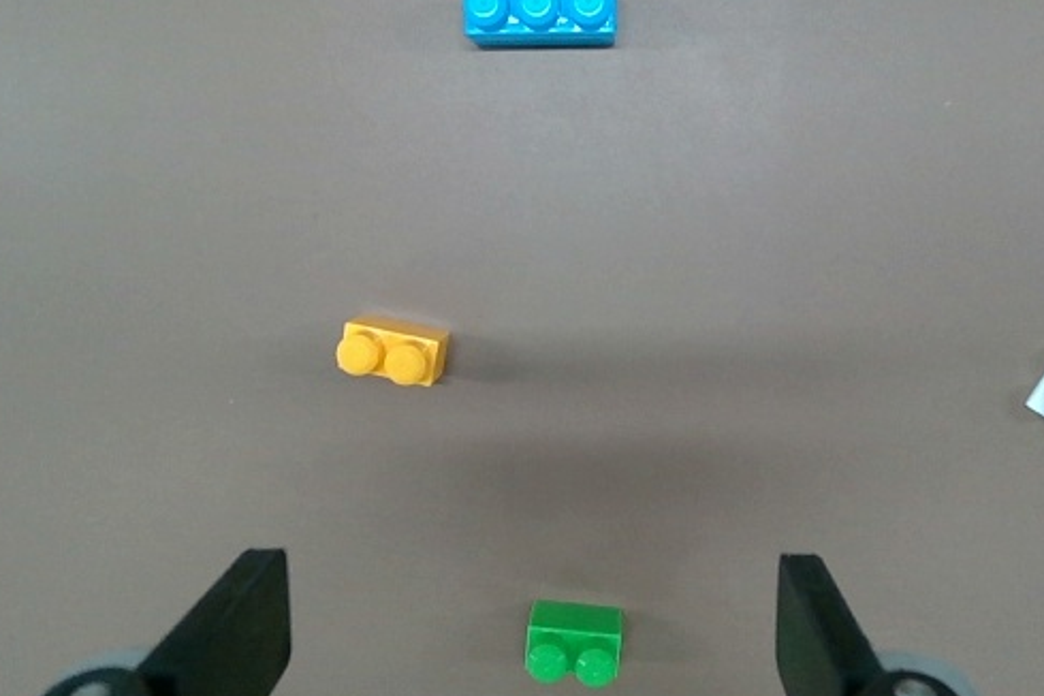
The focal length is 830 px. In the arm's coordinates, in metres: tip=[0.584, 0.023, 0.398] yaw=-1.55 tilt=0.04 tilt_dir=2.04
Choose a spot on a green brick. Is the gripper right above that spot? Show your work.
Green brick: at (571, 635)
Where the gripper would land: (598, 287)
Error right in the picture ≈ -0.021 m
Error up in the picture ≈ -0.228 m
Picture right, in the arm's axes = (cos(yaw), sin(yaw)) = (cos(-1.55), sin(-1.55)) = (0.021, -1.000)
Picture up, in the arm's axes = (-sin(yaw), cos(yaw)) = (1.000, 0.021)
Move = error right × picture right + error up × picture up = -0.021 × (0.021, -1.000) + (-0.228) × (1.000, 0.021) = (-0.228, 0.016) m
Target = tip + move = (0.584, 0.023) + (-0.228, 0.016) = (0.356, 0.039) m
Distance to move = √((-0.228)² + 0.016²) = 0.229 m
Lined up (within 0.02 m)? 0.229 ≥ 0.02, so no
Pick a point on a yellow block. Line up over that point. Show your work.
Yellow block: at (400, 351)
Where the gripper would land: (598, 287)
Error right in the picture ≈ -0.124 m
Error up in the picture ≈ -0.032 m
Picture right, in the arm's axes = (cos(yaw), sin(yaw)) = (cos(-1.55), sin(-1.55)) = (0.021, -1.000)
Picture up, in the arm's axes = (-sin(yaw), cos(yaw)) = (1.000, 0.021)
Move = error right × picture right + error up × picture up = -0.124 × (0.021, -1.000) + (-0.032) × (1.000, 0.021) = (-0.035, 0.123) m
Target = tip + move = (0.584, 0.023) + (-0.035, 0.123) = (0.549, 0.146) m
Distance to move = √((-0.035)² + 0.123²) = 0.128 m
Already lined up (within 0.02 m)? 0.128 ≥ 0.02, so no
